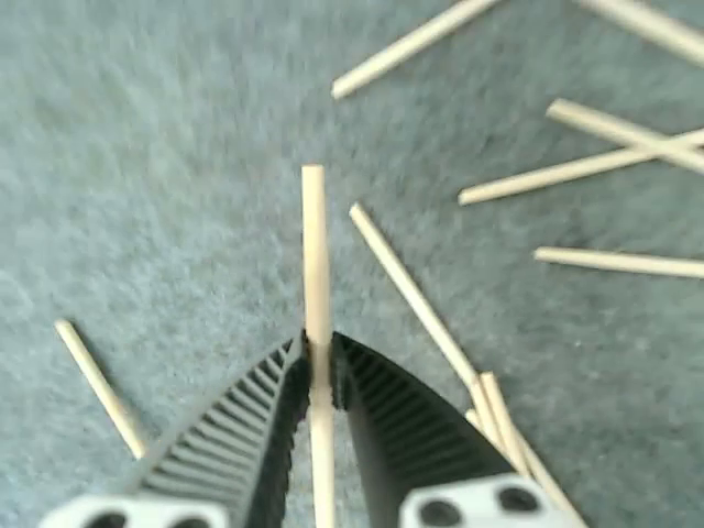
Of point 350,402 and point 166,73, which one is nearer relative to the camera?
point 350,402

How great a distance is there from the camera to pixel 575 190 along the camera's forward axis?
0.20 meters

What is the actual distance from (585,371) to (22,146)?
0.26 meters

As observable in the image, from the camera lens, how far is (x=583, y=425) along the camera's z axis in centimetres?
20.8

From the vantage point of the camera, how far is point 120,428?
0.22m

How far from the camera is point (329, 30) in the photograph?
201 millimetres

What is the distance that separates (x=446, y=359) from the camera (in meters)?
0.21

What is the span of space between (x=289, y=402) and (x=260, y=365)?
0.01 m

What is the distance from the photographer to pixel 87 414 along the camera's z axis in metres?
0.22

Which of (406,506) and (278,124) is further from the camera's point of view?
(278,124)

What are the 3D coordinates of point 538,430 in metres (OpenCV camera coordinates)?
(0.079, 0.069, 0.209)

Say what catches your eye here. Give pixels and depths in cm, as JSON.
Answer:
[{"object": "single wooden chopstick", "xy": [315, 243], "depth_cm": 12.7}]

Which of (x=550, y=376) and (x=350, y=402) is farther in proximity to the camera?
(x=550, y=376)

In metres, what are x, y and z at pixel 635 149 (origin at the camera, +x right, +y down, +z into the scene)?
(0.113, -0.046, 0.197)

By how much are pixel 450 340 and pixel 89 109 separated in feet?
0.59

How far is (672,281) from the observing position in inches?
7.91

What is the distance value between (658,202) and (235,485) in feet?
0.64

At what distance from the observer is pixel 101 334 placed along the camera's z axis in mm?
218
